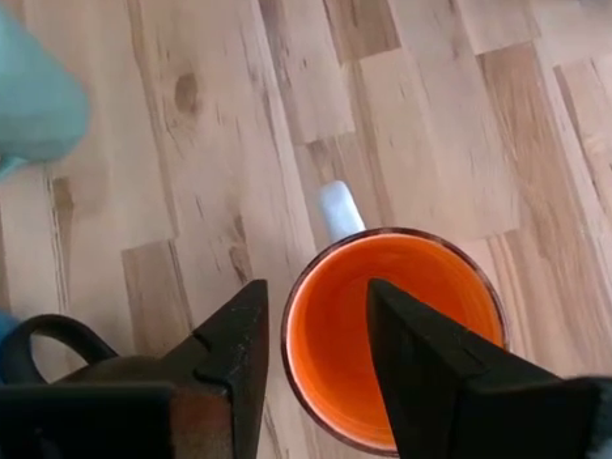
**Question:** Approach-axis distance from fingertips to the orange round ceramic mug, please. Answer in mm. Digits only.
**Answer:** 70

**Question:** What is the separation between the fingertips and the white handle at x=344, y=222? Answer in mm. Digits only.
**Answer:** 81

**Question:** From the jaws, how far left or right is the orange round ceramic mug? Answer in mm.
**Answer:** 39 right

